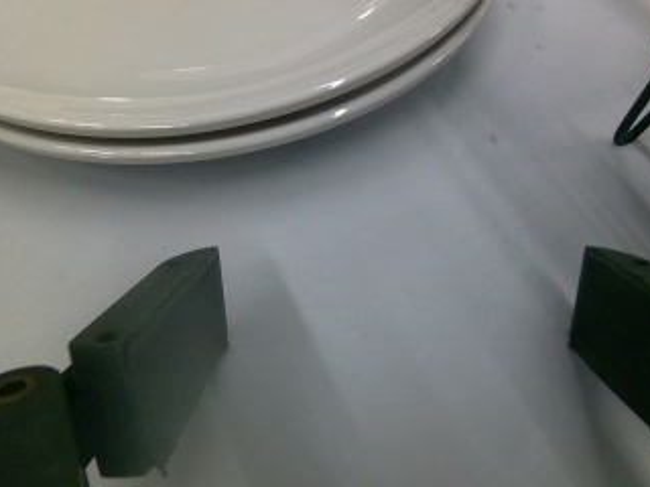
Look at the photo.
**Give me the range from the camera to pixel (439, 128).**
5.0 inches

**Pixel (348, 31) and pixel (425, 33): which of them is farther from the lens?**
Pixel (348, 31)

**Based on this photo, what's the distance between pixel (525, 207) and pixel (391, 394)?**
2.4 inches

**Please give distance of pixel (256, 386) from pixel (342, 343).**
0.8 inches

